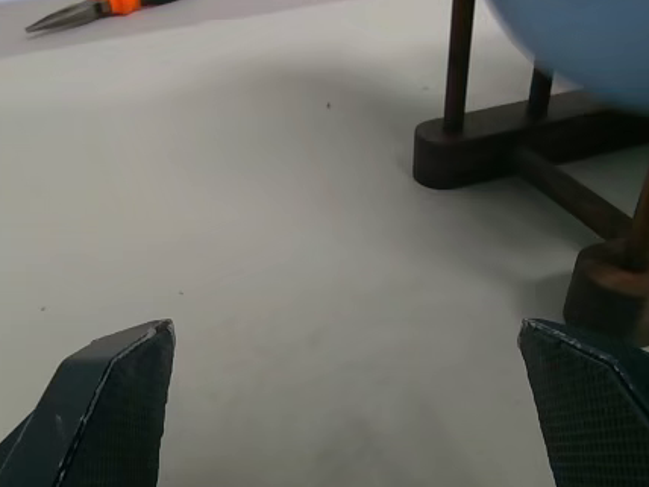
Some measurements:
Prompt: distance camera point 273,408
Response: 14.6 centimeters

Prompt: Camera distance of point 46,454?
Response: 6.0 centimeters

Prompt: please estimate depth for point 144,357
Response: 8.8 centimeters

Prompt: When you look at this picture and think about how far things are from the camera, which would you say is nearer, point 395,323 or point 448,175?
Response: point 395,323

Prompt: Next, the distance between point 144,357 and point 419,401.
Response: 8.2 centimeters

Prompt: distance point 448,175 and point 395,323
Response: 8.3 centimeters

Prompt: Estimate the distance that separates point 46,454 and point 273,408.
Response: 9.0 centimeters

